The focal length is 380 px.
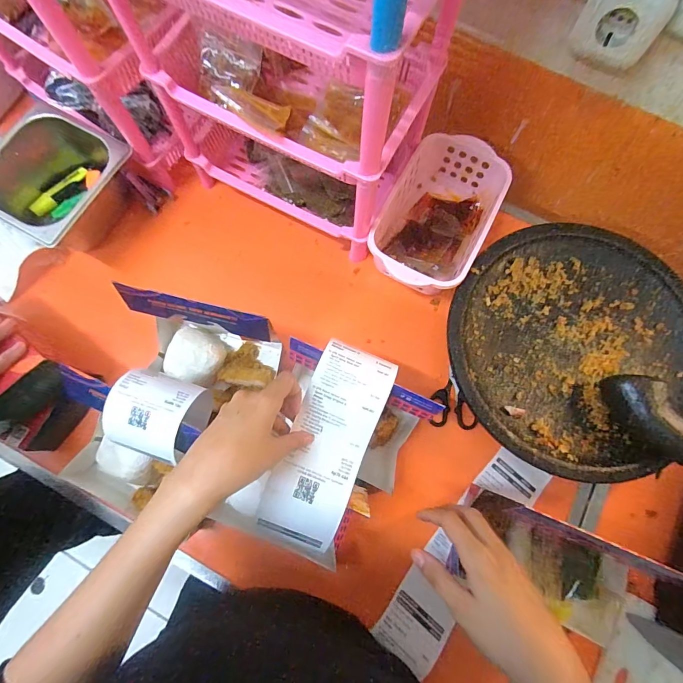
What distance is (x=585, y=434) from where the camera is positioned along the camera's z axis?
50.2cm

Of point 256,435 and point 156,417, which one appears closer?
point 256,435

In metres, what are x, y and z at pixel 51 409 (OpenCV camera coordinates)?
(-0.364, 0.086, 0.481)

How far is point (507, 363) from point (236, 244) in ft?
1.485

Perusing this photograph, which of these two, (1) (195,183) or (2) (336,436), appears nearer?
(2) (336,436)

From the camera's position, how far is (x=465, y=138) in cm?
56.8

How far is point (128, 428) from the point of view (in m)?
0.381

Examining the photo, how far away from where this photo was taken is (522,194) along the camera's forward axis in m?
0.721

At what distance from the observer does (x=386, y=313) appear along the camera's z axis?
0.586m

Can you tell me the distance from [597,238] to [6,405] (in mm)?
792

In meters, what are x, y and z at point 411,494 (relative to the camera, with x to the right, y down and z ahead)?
(0.096, 0.208, 0.521)

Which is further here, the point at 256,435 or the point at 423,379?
the point at 423,379

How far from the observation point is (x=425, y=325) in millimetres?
579

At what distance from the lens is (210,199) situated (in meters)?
0.617

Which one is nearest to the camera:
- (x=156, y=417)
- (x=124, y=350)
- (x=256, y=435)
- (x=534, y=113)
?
(x=256, y=435)

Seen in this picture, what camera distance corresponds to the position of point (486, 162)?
0.576m

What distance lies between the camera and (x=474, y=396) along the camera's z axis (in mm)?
493

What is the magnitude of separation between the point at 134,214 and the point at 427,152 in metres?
0.465

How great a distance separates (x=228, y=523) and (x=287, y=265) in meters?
0.385

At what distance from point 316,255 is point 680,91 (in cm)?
51.2

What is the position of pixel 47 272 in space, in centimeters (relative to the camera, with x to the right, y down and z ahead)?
(-43.6, -10.3, 56.9)

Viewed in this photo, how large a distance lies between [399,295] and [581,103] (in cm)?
37.4

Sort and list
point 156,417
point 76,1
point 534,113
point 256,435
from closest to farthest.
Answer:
point 256,435, point 156,417, point 76,1, point 534,113
